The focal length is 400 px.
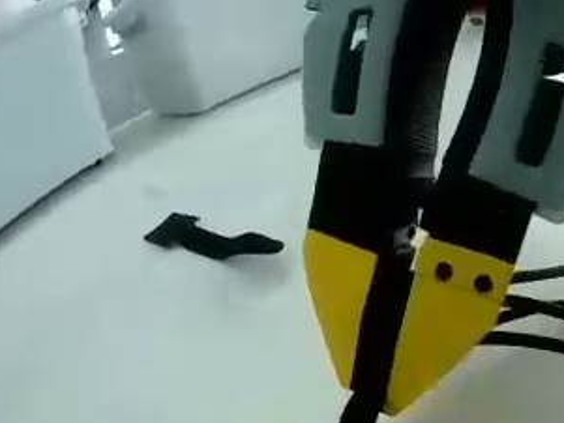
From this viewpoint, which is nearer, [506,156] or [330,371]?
[506,156]

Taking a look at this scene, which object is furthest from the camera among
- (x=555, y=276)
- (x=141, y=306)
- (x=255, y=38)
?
(x=255, y=38)

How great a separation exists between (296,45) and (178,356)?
652mm

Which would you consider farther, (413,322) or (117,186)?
(117,186)

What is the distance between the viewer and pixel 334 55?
0.300ft

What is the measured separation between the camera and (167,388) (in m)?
0.166

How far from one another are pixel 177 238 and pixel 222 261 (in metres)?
0.056

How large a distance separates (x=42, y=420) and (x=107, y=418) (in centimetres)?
5.4

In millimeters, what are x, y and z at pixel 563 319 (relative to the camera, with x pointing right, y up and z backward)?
(111, -42, -125)

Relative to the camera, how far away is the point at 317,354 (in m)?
0.156

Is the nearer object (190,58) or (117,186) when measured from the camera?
(117,186)

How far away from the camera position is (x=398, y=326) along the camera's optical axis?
3.76 inches

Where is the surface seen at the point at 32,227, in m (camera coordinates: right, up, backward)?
(-0.346, -0.013, -0.464)

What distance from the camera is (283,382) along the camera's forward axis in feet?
0.490

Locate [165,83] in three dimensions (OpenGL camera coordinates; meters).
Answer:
(-0.210, 0.224, -0.650)

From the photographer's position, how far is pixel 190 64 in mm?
584

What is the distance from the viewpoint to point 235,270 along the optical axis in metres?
0.228

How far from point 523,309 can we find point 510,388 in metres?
0.037

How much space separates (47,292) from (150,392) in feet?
0.608

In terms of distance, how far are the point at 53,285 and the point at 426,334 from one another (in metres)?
0.317

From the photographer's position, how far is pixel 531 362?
0.116m

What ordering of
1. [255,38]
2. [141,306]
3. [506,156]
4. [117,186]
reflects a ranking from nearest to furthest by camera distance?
[506,156], [141,306], [117,186], [255,38]

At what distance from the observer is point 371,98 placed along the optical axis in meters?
0.087
